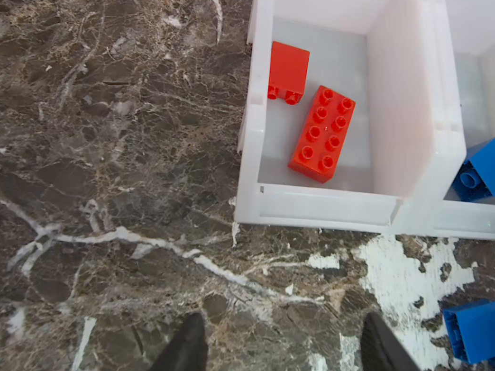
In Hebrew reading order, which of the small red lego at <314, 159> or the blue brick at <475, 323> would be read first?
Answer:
The blue brick.
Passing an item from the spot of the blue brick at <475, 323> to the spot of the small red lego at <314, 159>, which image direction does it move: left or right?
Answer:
Left.
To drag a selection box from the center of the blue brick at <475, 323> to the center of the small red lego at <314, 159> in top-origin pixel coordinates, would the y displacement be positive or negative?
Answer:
Negative.
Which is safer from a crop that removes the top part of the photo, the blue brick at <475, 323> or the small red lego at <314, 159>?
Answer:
The blue brick.
